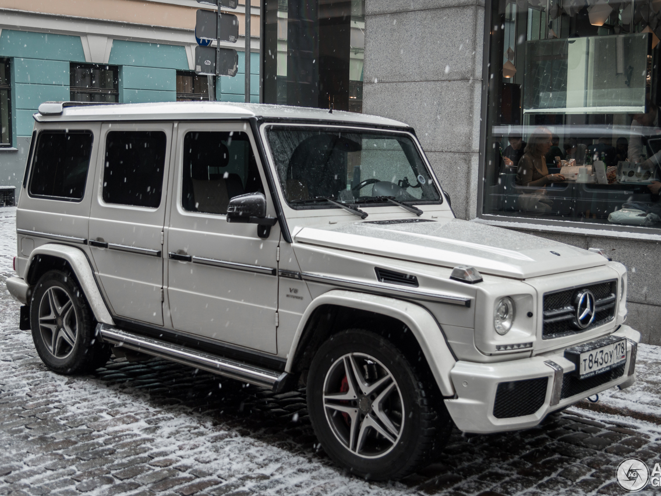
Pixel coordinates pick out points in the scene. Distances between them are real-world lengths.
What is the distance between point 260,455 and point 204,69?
6.93 metres

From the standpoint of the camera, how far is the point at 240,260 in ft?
15.7

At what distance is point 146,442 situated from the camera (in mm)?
4767

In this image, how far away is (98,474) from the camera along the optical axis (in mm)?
4267

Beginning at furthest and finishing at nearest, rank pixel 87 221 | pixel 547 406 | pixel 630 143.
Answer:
pixel 630 143 > pixel 87 221 > pixel 547 406

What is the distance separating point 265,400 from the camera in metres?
5.67

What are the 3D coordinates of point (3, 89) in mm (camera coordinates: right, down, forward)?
(-8234, -3985, 19563)

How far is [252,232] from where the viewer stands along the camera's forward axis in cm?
474

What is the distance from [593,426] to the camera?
5304 millimetres

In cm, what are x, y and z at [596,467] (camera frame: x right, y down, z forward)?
(155, 128, 455)

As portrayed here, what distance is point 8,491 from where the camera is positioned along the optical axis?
13.2 feet

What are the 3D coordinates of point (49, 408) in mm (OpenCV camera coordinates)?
(-1942, 1108, 5379)

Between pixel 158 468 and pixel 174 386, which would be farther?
pixel 174 386

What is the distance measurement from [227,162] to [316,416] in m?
1.71

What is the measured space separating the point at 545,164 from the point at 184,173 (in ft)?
16.2

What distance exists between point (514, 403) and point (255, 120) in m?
2.27

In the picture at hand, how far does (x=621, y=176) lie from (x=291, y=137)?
15.3 ft

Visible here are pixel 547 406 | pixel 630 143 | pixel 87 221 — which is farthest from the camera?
pixel 630 143

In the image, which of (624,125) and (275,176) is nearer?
(275,176)

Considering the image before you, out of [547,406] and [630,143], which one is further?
[630,143]

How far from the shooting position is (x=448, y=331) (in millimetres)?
3905

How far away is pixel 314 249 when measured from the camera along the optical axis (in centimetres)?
444

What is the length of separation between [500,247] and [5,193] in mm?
17925
